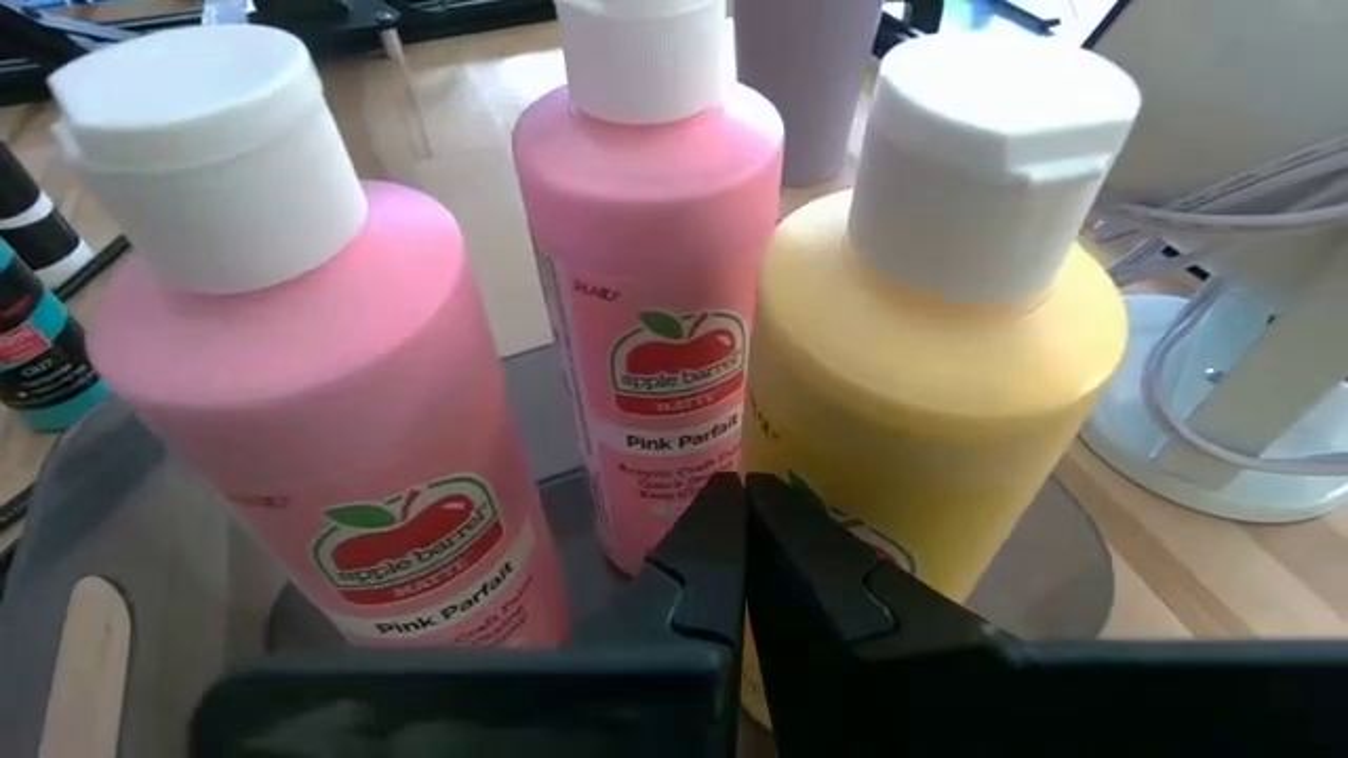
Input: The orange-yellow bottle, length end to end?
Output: Approx. 5.9 centimetres
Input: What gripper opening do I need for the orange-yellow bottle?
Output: Approx. 4.2 centimetres
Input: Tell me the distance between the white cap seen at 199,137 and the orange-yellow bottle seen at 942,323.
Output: Approx. 8.2 centimetres
